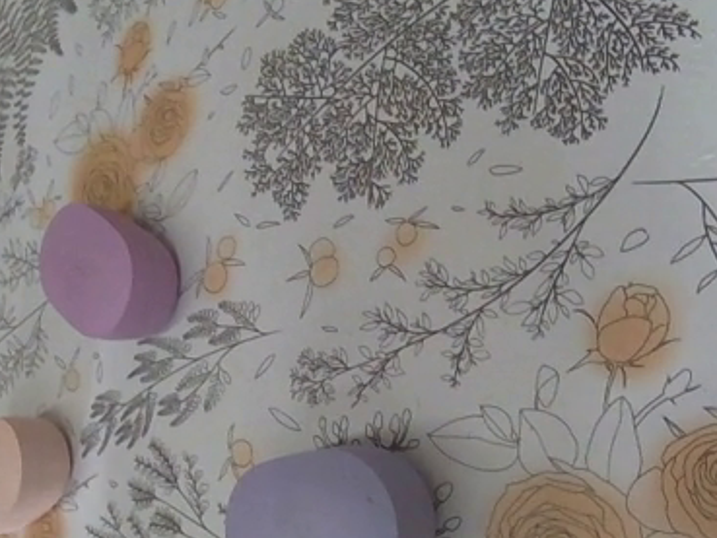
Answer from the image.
As for pixel (603, 387) and pixel (364, 37), the farther away is pixel (364, 37).
The distance from the camera to pixel (438, 437) is 20.2 cm.
Pixel (68, 33) appears at a camera distance of 33.3 cm.
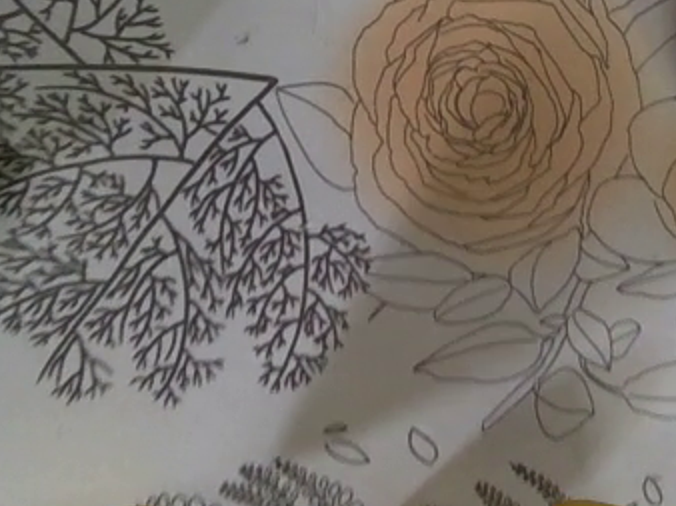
The distance from the camera to pixel (89, 35) is 9.7 cm.
Pixel (437, 435) appears at a camera distance of 10.6 cm.
